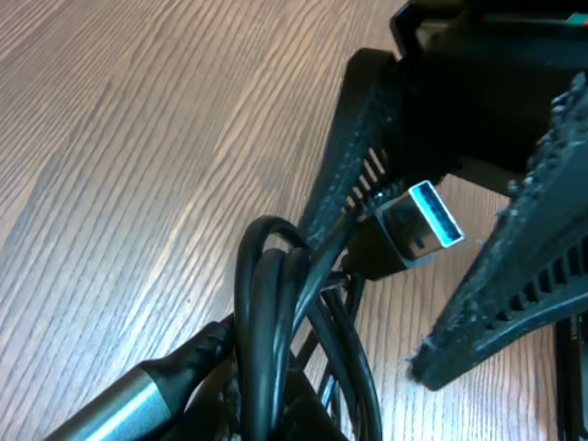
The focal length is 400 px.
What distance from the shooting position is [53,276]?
284 millimetres

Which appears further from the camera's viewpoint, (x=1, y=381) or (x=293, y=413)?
(x=1, y=381)

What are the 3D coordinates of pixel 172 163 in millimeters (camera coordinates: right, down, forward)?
(-110, -51, 350)

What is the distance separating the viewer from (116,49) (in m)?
0.38

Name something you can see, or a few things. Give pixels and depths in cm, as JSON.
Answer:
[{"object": "silvery USB plug", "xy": [422, 221], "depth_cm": 13.6}]

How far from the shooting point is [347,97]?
14.2 cm

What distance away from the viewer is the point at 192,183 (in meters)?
0.35

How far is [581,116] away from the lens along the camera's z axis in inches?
3.46

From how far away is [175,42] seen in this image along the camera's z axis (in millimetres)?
409

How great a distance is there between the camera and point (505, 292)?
10.1cm

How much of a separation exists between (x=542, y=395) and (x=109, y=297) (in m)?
0.38

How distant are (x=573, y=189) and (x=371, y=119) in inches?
2.68

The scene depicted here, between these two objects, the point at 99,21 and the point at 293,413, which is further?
the point at 99,21

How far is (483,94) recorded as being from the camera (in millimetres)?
126

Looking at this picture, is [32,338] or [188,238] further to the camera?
[188,238]

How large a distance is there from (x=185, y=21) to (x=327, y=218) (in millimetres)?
382

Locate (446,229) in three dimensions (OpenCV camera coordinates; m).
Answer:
(0.050, 0.003, 0.136)

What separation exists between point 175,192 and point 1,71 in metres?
0.20
